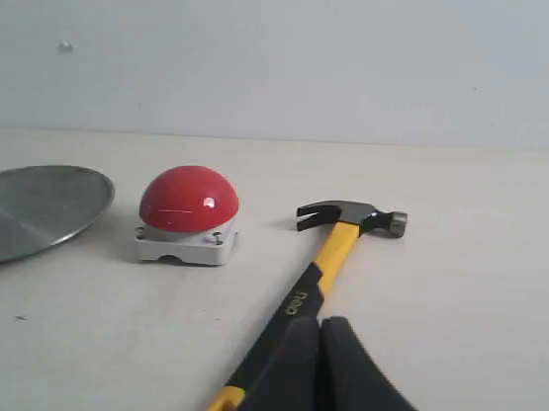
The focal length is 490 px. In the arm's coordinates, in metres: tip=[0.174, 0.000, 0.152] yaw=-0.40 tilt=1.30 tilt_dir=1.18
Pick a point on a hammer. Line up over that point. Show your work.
Hammer: pixel (317, 287)
Spot straight below the gripper: below the image
Gap right in the image ≈ -0.001 m
Gap up in the image ≈ 0.207 m
Image right, in the arm's axes = (cos(yaw), sin(yaw)) = (cos(-0.40), sin(-0.40)) = (0.921, -0.389)
Image up, in the arm's axes = (-sin(yaw), cos(yaw)) = (0.389, 0.921)
Move = gap right * image right + gap up * image up = -0.001 * (0.921, -0.389) + 0.207 * (0.389, 0.921) = (0.080, 0.191) m
New position = tip + move = (0.174, 0.000) + (0.080, 0.191) = (0.254, 0.191) m
Distance to move = sqrt(0.080^2 + 0.191^2) = 0.207 m
Lined up before the move (within 0.02 m)? 0.207 >= 0.02, so no
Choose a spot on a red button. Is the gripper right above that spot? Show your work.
Red button: pixel (188, 200)
Spot straight below the gripper: below the image
Gap right in the image ≈ -0.112 m
Gap up in the image ≈ 0.274 m
Image right, in the arm's axes = (cos(yaw), sin(yaw)) = (cos(-0.40), sin(-0.40)) = (0.921, -0.389)
Image up, in the arm's axes = (-sin(yaw), cos(yaw)) = (0.389, 0.921)
Move = gap right * image right + gap up * image up = -0.112 * (0.921, -0.389) + 0.274 * (0.389, 0.921) = (0.003, 0.296) m
New position = tip + move = (0.174, 0.000) + (0.003, 0.296) = (0.177, 0.296) m
Distance to move = sqrt(0.003^2 + 0.296^2) = 0.296 m
Lined up (within 0.02 m)? 0.296 >= 0.02, so no
